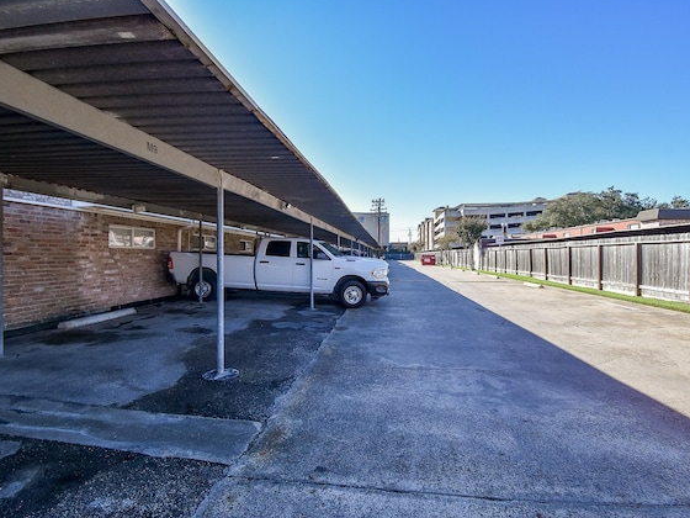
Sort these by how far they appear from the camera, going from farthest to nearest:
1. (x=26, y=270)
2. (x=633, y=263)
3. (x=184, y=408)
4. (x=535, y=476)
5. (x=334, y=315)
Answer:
1. (x=633, y=263)
2. (x=334, y=315)
3. (x=26, y=270)
4. (x=184, y=408)
5. (x=535, y=476)

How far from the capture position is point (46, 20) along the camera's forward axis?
92.5 inches

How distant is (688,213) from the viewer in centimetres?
2717

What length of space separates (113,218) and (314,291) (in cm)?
555

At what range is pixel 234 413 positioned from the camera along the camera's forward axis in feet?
12.8

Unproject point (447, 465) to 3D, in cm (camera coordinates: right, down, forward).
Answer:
(79, 159, 299)

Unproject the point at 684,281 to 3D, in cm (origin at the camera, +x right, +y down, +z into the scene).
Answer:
(982, 66, 1123)

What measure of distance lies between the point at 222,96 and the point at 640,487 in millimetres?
4419

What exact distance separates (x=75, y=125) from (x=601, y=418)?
5.72 metres

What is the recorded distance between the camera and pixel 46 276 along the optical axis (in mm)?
7840

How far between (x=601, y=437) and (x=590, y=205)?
6656 cm

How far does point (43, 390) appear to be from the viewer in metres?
4.47

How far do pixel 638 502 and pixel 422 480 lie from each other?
140 cm

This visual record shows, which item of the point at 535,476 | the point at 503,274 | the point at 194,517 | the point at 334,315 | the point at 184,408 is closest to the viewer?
the point at 194,517

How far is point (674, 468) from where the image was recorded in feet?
9.71

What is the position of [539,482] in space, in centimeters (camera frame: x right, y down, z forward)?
(139, 160, 277)

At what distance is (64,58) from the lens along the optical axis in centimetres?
281

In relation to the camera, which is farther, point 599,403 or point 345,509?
point 599,403

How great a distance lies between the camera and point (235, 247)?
1619cm

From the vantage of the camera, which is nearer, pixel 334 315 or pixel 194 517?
pixel 194 517

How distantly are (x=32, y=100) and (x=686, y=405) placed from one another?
6902 millimetres

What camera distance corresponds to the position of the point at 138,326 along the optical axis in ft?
26.8

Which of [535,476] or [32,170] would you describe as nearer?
[535,476]
